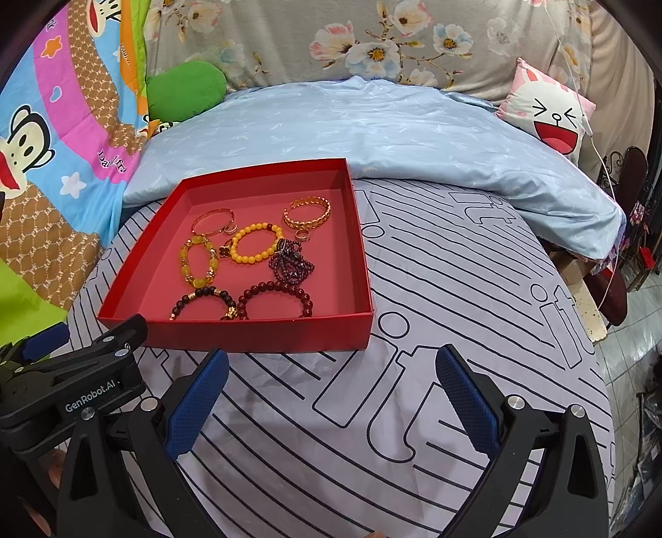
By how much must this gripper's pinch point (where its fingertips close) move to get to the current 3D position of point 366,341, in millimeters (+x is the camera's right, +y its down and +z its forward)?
(23, 8, 50)

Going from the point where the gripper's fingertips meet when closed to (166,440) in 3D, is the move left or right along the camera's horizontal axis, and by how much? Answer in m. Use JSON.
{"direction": "left", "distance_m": 0.047}

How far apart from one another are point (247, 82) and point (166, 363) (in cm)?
111.5

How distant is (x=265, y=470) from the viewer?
13.4cm

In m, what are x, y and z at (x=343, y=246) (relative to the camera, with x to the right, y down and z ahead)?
(0.011, -0.034, 0.266)

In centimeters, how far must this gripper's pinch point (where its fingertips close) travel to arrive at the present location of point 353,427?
7.1

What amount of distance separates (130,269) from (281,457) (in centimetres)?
23.2

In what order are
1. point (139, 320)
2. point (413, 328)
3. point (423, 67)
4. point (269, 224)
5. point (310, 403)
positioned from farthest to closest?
point (423, 67) > point (269, 224) > point (413, 328) > point (310, 403) > point (139, 320)

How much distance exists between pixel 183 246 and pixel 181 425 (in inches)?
10.53

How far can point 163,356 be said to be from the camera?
0.188m

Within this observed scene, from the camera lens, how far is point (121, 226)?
356mm

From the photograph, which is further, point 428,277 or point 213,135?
point 213,135

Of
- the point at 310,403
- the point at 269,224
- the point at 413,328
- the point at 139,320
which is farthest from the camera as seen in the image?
the point at 269,224

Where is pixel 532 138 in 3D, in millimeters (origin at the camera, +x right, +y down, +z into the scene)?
(694, -486, 584)

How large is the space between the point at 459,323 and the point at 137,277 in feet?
1.067

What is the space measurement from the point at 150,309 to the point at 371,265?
0.772ft

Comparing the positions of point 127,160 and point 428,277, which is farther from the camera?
point 127,160

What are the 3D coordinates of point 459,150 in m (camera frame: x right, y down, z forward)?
(0.232, -0.234, 0.386)

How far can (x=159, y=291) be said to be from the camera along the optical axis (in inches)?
9.29

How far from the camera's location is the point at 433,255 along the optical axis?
0.254m

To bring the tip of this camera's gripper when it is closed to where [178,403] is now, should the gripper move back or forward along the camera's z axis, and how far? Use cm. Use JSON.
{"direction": "back", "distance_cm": 6.7}

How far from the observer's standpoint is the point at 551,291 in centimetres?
21.3

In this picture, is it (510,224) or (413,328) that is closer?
(413,328)

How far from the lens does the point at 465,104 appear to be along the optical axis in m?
0.724

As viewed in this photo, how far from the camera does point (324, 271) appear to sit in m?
0.244

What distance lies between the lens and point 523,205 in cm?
34.8

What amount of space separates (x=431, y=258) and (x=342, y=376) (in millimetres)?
152
